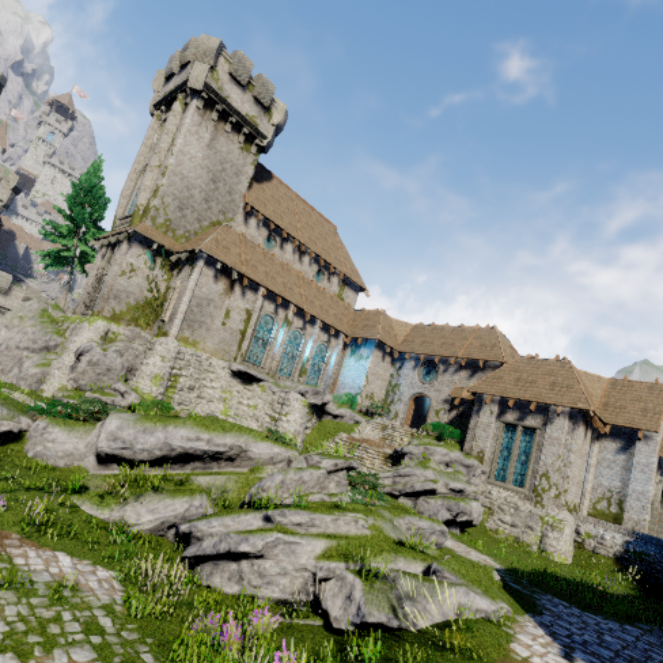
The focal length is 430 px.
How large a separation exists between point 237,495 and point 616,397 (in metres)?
23.4

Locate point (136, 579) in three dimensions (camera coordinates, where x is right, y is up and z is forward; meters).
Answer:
(-4.70, -5.96, 10.01)

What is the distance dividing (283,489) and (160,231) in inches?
813

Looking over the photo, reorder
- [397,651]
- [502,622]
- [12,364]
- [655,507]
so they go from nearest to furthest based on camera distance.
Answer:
[397,651] < [502,622] < [655,507] < [12,364]

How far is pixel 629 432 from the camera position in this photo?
24.9 metres

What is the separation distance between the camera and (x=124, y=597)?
28.5ft

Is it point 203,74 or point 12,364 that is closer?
point 12,364

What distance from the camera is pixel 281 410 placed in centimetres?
2598

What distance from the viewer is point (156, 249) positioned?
90.9 ft

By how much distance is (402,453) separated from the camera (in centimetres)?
2376

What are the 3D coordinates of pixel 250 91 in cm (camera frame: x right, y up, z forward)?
(-590, 1719, 3172)

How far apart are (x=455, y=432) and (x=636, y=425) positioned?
958 cm

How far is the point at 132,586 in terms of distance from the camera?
967cm

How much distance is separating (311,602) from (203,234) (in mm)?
24767

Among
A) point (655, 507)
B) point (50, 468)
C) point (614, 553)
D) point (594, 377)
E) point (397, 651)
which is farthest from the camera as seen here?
point (594, 377)

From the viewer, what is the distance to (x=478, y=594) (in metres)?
9.32

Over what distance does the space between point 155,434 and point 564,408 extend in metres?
21.3

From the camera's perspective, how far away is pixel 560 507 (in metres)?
22.9

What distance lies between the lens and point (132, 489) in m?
14.0

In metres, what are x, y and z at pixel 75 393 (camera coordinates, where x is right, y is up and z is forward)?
(-13.75, -3.33, 22.56)

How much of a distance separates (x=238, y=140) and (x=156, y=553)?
28197 millimetres

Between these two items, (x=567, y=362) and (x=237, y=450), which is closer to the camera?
(x=237, y=450)

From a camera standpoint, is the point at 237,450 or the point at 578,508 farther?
the point at 578,508
